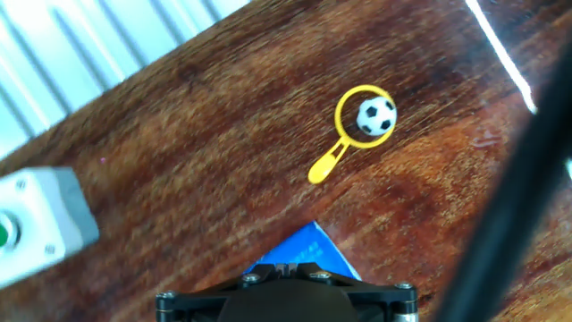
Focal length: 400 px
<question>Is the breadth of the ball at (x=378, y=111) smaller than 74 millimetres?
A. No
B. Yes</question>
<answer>B</answer>
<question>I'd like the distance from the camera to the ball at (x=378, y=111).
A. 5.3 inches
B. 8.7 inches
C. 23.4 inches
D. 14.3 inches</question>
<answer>D</answer>
